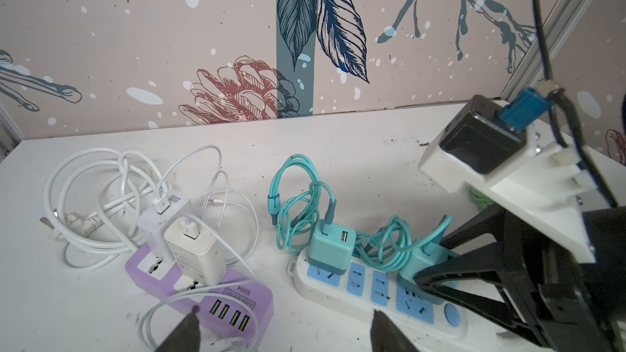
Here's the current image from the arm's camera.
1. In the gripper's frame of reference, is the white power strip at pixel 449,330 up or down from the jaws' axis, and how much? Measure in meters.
0.121 m down
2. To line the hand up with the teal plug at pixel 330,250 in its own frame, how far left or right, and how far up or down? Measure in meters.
0.045 m right / 0.065 m down
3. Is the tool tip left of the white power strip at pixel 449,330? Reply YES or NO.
YES
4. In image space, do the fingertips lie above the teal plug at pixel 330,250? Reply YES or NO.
NO
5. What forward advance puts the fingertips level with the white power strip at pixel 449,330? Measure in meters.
About 0.077 m
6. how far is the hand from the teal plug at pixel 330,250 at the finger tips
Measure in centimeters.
About 13.9 cm
